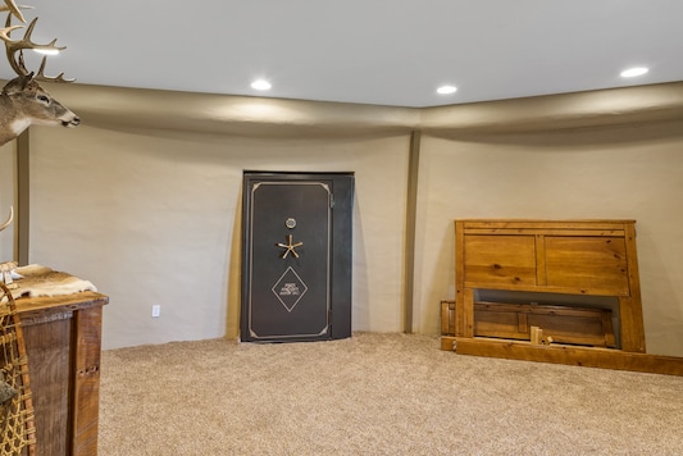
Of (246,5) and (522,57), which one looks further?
(522,57)

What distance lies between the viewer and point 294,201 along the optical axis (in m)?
4.17

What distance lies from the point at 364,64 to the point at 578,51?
156 centimetres

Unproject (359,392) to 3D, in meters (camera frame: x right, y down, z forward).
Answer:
(0.13, 1.21, 2.85)

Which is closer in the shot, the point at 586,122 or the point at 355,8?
the point at 355,8

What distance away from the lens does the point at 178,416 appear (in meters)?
2.43

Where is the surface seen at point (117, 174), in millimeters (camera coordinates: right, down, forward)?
(-2230, -528, 3807)

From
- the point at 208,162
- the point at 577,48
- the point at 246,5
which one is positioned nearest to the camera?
the point at 246,5

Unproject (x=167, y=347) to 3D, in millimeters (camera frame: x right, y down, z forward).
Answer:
(-1715, 1177, 3777)

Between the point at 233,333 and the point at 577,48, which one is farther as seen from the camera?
the point at 233,333

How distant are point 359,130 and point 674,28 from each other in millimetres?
2595

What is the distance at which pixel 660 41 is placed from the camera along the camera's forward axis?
8.89 ft

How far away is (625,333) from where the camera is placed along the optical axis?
356cm

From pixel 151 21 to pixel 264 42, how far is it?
2.37ft

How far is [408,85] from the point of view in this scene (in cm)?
353

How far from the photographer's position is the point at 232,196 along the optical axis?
418 centimetres

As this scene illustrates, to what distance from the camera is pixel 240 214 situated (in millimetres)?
4198

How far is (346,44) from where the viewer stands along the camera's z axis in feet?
8.99

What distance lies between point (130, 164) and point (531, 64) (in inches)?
148

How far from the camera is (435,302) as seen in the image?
14.3ft

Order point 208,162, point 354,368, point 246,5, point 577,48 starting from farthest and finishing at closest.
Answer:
point 208,162
point 354,368
point 577,48
point 246,5

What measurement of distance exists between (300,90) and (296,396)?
2671 mm

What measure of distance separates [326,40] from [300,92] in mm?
1091
